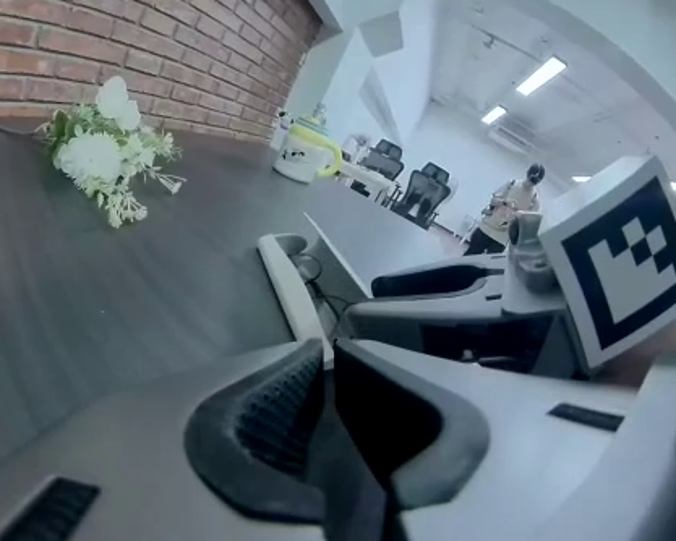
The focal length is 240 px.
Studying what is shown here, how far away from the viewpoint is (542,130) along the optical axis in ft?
12.012

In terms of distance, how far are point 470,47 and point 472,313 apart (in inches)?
167.02

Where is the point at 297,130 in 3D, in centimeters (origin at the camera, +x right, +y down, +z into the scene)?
(-10.0, -34.9, 54.1)

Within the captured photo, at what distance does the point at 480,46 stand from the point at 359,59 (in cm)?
286.2

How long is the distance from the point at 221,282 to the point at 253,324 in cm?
5.0

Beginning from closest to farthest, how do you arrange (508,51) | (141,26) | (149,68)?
(141,26), (149,68), (508,51)

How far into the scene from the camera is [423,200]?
272.7 cm

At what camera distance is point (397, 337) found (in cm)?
13.8

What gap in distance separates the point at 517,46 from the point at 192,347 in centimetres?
395.8

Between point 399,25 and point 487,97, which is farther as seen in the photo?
point 487,97

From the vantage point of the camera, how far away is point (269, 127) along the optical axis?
3.502 feet

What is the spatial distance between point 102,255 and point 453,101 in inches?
229.48

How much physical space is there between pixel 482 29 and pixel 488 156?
2793mm

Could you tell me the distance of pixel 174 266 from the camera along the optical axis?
0.184 m

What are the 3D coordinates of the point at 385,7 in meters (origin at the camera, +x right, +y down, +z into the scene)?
(0.246, -1.201, 0.732)

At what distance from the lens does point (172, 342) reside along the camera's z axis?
137mm

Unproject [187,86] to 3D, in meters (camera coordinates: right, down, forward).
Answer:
(-0.486, -0.572, 0.560)

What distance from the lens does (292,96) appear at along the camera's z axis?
40.36 inches

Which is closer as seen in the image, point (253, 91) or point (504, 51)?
point (253, 91)

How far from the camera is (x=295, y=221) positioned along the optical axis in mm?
385

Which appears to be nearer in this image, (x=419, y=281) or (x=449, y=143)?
(x=419, y=281)

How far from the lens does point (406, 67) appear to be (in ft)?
6.288

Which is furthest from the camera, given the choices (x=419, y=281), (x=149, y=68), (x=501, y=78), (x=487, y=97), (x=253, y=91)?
(x=487, y=97)
